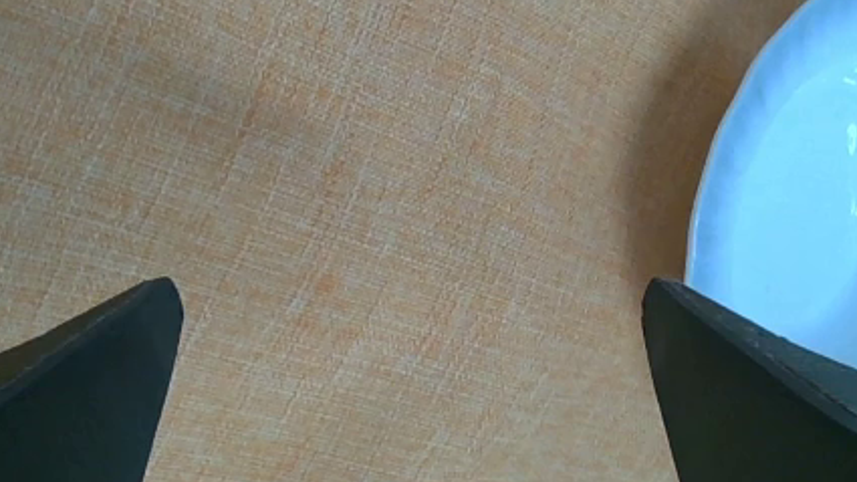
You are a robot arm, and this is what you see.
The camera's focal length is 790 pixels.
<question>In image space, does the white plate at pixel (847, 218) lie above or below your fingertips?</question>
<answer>The white plate at pixel (847, 218) appears above the fingertips in the photo.</answer>
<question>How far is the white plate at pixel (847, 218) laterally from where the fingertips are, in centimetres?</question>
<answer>That's 17.9 cm right.</answer>
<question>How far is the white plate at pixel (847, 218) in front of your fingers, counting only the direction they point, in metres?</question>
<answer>Around 0.083 m forward.</answer>
